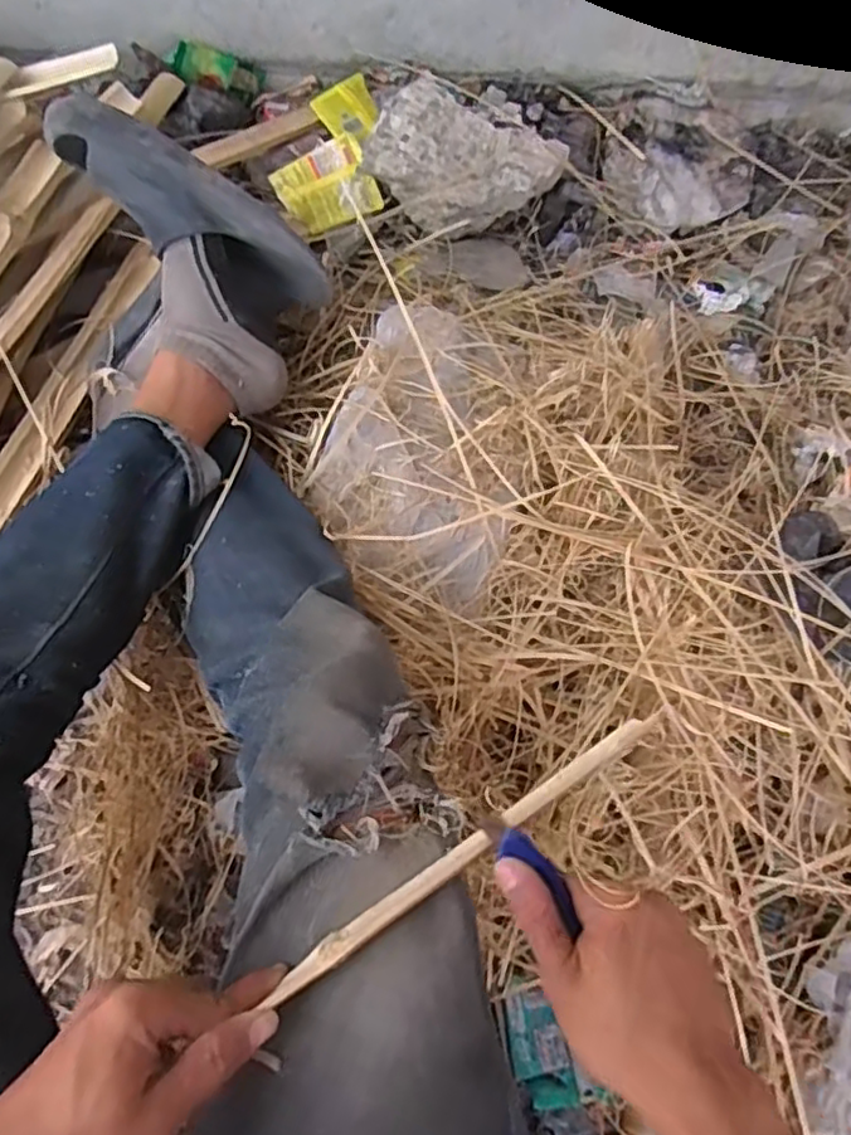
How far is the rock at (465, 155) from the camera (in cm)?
95.5
